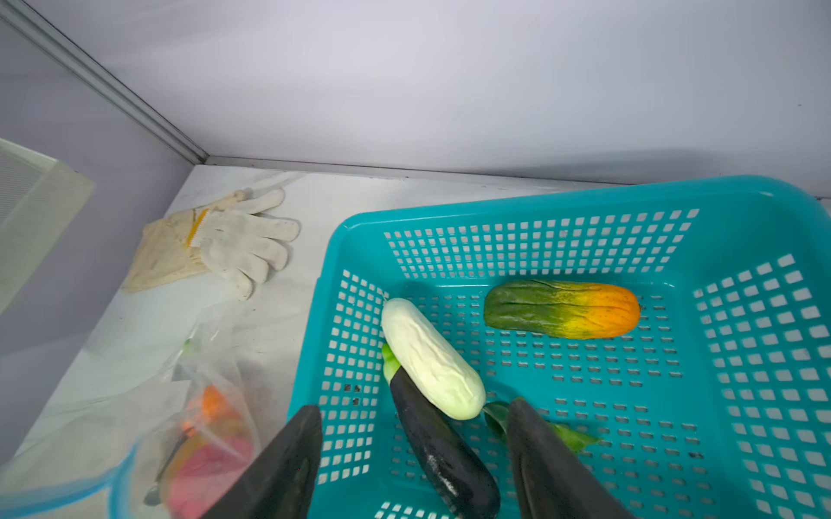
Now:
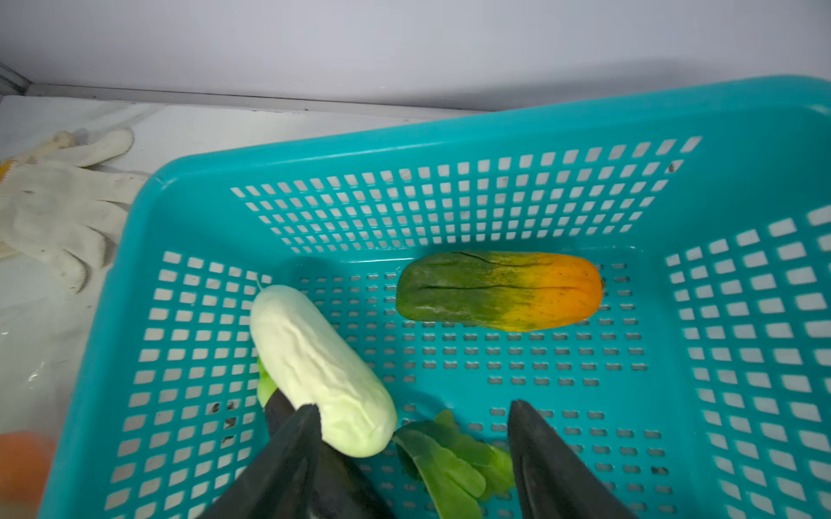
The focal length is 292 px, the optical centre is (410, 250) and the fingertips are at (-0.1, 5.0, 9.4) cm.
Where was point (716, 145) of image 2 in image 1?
[712, 214]
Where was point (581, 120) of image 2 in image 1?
[616, 198]
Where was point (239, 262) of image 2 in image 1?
[374, 281]
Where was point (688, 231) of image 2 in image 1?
[706, 271]
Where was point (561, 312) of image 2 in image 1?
[608, 323]
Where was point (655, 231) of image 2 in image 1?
[682, 271]
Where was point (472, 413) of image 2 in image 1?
[540, 401]
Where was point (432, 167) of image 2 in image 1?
[517, 223]
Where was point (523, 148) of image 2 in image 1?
[577, 213]
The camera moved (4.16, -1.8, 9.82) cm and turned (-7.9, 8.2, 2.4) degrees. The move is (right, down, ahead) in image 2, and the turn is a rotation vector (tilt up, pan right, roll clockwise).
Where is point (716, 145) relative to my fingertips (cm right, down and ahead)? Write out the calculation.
Same point in image 1: (712, 214)
Lens distortion: small
Without the rotation = (712, 214) rotated by (7.9, -8.2, -2.4) degrees = (640, 168)
Shift in x = 640 - 716 = -76 px
Pixels from centre = 640 - 410 = 230 px
Depth = (focal length * move right - pixels from centre * move ahead) / shift = (292 * 4.16 - 230 * 9.82) / (-76) = (1214.72 - 2258.6) / (-76) = -1043.88 / (-76) = 13.7 cm
Right of the camera: about 14.4 cm
Down from the camera: about -4.7 cm
From the fingertips = (right, down, depth) - fingertips = (14.4, -4.7, 13.7) - (-0.1, 5.0, 9.4) = (14.5, -9.7, 4.3) cm
Is that point where the fingertips would close? no
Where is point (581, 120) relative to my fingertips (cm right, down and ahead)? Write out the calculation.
Same point in image 1: (616, 198)
Lens distortion: small
Without the rotation = (616, 198) rotated by (7.9, -8.2, -2.4) degrees = (562, 154)
Shift in y = 154 - 120 = 34 px
Pixels from centre = 154 - 250 = -96 px
Depth = (focal length * move down - pixels from centre * move ahead) / shift = (292 * (-1.8) - (-96) * 9.82) / 34 = (-525.6 - (-942.72)) / 34 = 417.12 / 34 = 12.3 cm
Right of the camera: about 7.2 cm
Down from the camera: about -5.1 cm
From the fingertips = (right, down, depth) - fingertips = (7.2, -5.1, 12.3) - (-0.1, 5.0, 9.4) = (7.3, -10.1, 2.9) cm
Is that point where the fingertips would close? no
